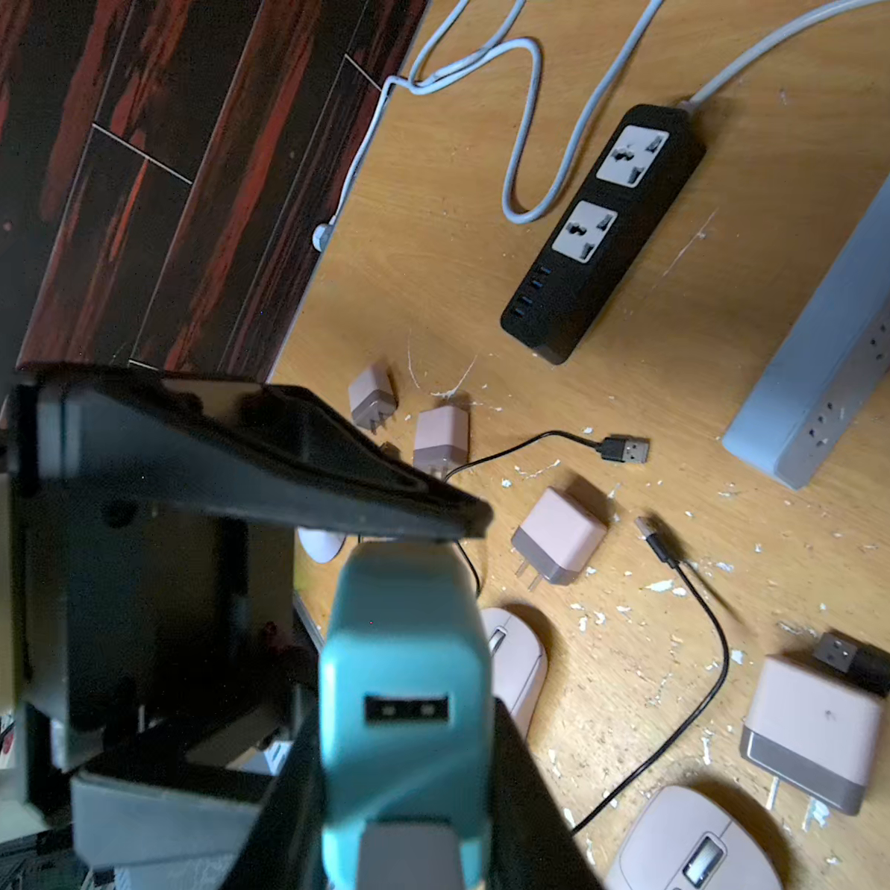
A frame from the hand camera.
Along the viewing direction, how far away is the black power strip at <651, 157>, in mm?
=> About 312 mm.
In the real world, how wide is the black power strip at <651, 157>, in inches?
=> Around 2.1 in, I'd say.
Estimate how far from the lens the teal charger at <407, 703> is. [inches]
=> I'd estimate 3.0 in.
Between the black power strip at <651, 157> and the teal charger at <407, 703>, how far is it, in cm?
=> About 35.1 cm, straight-line.
